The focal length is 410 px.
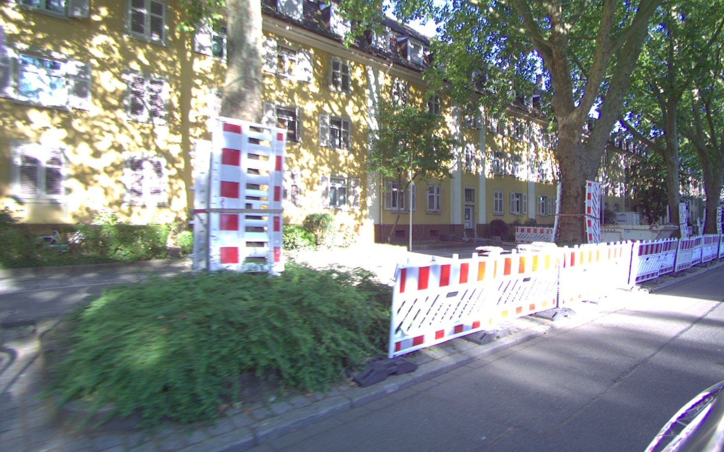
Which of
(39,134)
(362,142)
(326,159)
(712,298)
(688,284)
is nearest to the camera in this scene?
(712,298)

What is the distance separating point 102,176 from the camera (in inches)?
551

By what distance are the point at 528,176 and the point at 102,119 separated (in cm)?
3012

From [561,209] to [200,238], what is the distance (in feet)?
37.4

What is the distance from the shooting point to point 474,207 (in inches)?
1130

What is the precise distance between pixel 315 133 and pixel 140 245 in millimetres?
10325

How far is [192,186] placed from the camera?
5309mm

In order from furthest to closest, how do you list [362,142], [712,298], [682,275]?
[362,142], [682,275], [712,298]

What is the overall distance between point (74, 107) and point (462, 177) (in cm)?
2172

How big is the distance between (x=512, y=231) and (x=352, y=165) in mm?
13654

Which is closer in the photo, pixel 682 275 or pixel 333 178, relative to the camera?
pixel 682 275

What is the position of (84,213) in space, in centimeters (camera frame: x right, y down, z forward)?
(-942, -42, 1368)

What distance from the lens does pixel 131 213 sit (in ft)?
48.0

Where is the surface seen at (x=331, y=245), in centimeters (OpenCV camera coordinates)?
(-141, 86, 1911)

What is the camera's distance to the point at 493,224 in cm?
2869

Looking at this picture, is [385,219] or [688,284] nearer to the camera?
[688,284]

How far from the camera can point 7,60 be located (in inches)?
103

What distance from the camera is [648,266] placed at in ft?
33.8

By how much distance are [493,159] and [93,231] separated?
26.2 m

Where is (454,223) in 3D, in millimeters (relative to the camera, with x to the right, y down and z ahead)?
(6143, -154, 26953)

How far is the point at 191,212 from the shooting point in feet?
17.5

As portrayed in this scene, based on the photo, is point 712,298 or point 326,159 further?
point 326,159

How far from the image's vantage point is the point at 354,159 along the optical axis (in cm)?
2143
